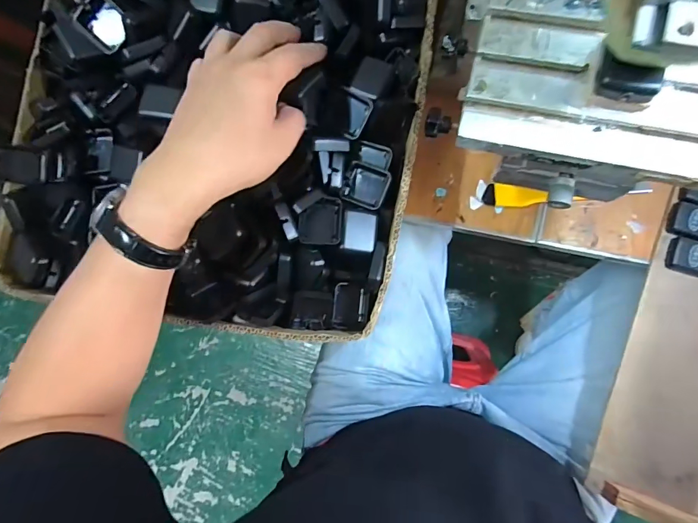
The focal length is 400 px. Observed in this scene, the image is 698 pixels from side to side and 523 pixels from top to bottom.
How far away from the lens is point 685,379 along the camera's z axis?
43.7 cm

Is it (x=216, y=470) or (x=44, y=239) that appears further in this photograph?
(x=216, y=470)

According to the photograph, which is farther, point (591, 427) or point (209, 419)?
point (209, 419)

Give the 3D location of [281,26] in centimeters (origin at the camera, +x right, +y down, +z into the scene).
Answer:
(-5.7, -19.9, 34.2)

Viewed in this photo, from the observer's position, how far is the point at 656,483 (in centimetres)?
43.2

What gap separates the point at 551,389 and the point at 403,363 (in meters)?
0.212

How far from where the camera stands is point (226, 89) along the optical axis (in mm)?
296

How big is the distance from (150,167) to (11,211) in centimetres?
25.2

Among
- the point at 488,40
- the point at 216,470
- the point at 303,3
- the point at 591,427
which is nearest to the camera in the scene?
the point at 488,40

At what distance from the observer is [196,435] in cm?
119.5

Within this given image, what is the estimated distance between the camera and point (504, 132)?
0.289 m

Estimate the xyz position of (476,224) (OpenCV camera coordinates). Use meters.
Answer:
(0.161, -0.046, 0.500)

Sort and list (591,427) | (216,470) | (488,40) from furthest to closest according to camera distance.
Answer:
(216,470) > (591,427) > (488,40)

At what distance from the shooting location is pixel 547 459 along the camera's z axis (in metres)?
0.411

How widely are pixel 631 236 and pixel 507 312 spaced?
2.207 ft

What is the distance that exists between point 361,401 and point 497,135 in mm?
368

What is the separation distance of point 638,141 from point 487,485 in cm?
27.3

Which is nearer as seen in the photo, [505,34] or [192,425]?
[505,34]

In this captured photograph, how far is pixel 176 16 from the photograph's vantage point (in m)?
0.397

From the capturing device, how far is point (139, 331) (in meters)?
0.326

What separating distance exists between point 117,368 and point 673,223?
58.0cm

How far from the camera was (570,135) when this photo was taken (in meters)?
0.285

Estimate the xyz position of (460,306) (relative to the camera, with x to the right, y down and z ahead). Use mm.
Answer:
(315, 129, 1127)
